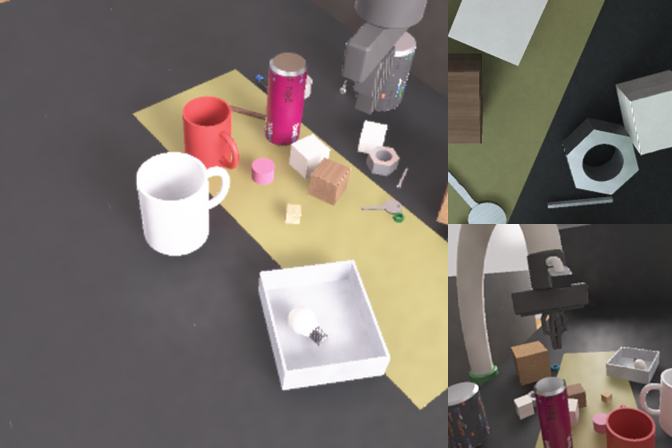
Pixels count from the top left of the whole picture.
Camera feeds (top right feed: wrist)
does the camera sit more than 500 millimetres from the key seen at [480, 210]

No.

Give an estimate of the distance between pixel [662, 143] and the nut seen at [605, 172]. Answer in millimeters.

44 millimetres.

Is the cube seen at [499, 12] in excess of 400 millimetres from the lens?

No.

what depth is the nut seen at [605, 172] at
Answer in millimeters.

307 millimetres.

